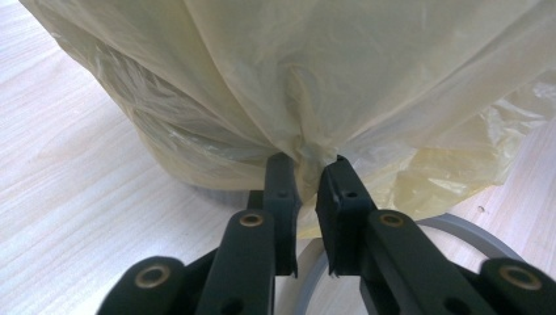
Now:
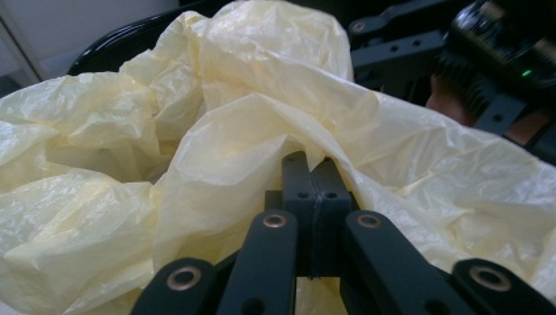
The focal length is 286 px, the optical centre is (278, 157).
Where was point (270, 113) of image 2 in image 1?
out of view
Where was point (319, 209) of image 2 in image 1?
moved
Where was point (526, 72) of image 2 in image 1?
out of view
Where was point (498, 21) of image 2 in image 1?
out of view
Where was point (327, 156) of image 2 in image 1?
moved
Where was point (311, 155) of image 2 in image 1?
moved
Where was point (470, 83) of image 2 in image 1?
out of view
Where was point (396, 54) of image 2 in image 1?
moved
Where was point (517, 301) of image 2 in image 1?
on the gripper
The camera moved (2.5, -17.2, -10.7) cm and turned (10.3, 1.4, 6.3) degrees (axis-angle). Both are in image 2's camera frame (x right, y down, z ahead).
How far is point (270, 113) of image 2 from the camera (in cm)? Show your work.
Match in image 1: out of view, so can't triangulate
Estimated depth ≈ 11.0 cm
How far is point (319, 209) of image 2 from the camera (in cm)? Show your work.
Match in image 1: it moved, so can't triangulate
Estimated depth ≈ 8.1 cm
